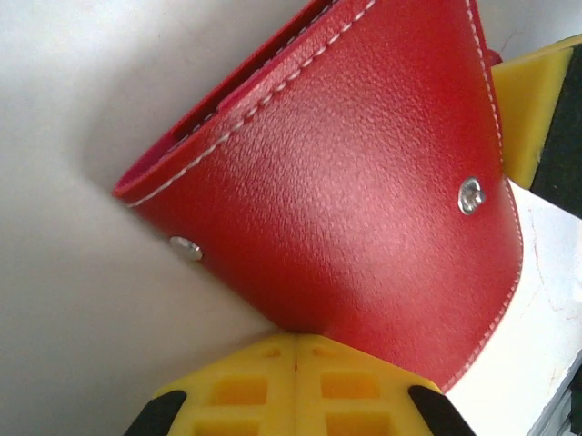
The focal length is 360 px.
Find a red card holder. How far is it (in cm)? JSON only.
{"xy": [328, 179], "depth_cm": 7.5}
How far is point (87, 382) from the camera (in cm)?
6.8
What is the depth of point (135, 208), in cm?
6.5
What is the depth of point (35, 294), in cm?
6.1
